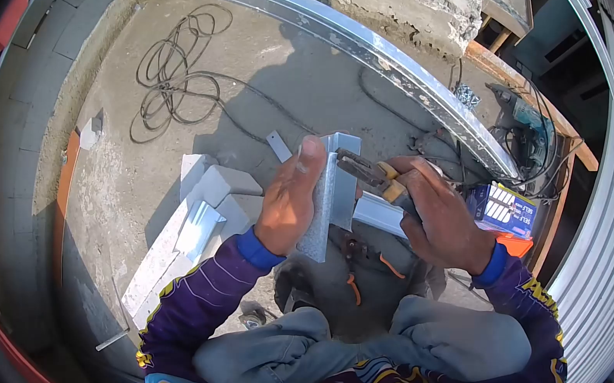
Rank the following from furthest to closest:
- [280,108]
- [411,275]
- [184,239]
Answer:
[280,108]
[411,275]
[184,239]

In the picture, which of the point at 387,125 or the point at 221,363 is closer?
the point at 221,363

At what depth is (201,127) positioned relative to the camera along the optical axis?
71.4 cm

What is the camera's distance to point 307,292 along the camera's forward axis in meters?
0.596

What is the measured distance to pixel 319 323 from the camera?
488mm

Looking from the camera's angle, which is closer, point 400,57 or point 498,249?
point 498,249

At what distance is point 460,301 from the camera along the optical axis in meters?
0.547

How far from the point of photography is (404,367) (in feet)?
0.847

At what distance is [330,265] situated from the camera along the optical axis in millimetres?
616

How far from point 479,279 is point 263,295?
0.596 meters

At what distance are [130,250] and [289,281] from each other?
72.6cm

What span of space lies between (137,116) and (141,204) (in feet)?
1.233

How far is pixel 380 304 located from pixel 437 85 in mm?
547

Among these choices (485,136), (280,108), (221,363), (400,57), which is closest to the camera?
(221,363)

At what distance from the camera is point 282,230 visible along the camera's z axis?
0.222 metres

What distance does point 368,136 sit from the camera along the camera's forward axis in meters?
0.621

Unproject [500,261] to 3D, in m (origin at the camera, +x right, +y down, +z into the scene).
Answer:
(0.235, 0.085, 0.208)

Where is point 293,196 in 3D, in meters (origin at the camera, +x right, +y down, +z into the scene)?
(-0.012, 0.004, 0.208)

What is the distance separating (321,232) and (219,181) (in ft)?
1.020

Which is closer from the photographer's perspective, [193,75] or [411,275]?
[411,275]

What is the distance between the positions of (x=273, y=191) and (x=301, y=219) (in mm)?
40

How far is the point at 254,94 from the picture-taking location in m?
0.683

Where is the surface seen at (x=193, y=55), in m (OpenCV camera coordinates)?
(-0.440, -0.520, 0.724)
